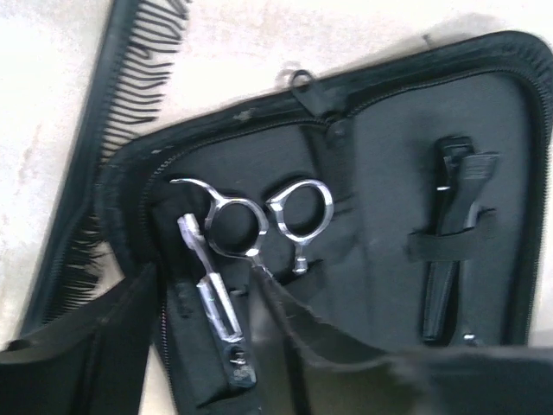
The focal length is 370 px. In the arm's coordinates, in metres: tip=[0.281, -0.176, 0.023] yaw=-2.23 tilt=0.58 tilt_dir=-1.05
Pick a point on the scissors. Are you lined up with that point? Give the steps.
Scissors: at (220, 201)
Going straight down, the gripper lands at: (200, 267)
Gap right in the picture ≈ 0.009 m
Gap up in the picture ≈ 0.028 m
Picture right, in the arm's axes = (cos(yaw), sin(yaw)) = (cos(-2.23), sin(-2.23)) = (-0.612, -0.790)
Picture up, in the arm's axes = (-sin(yaw), cos(yaw)) = (0.790, -0.612)
Move = gap right × picture right + gap up × picture up = 0.009 × (-0.612, -0.790) + 0.028 × (0.790, -0.612) = (0.017, -0.024) m
Target = tip + move = (0.281, -0.176) + (0.017, -0.024) = (0.298, -0.200) m
Length of the move = √(0.017² + (-0.024)²) = 0.029 m
Lined up (within 0.02 m)? 0.029 ≥ 0.02, so no
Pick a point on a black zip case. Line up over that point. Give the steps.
Black zip case: at (419, 131)
Going straight down, the gripper lands at: (200, 267)
Gap right in the picture ≈ 0.095 m
Gap up in the picture ≈ 0.054 m
Picture right, in the arm's axes = (cos(yaw), sin(yaw)) = (cos(-2.23), sin(-2.23)) = (-0.612, -0.790)
Picture up, in the arm's axes = (-sin(yaw), cos(yaw)) = (0.790, -0.612)
Move = gap right × picture right + gap up × picture up = 0.095 × (-0.612, -0.790) + 0.054 × (0.790, -0.612) = (-0.015, -0.108) m
Target = tip + move = (0.281, -0.176) + (-0.015, -0.108) = (0.266, -0.284) m
Length of the move = √((-0.015)² + (-0.108)²) = 0.109 m
Lined up to begin with (within 0.02 m)? 0.109 ≥ 0.02, so no
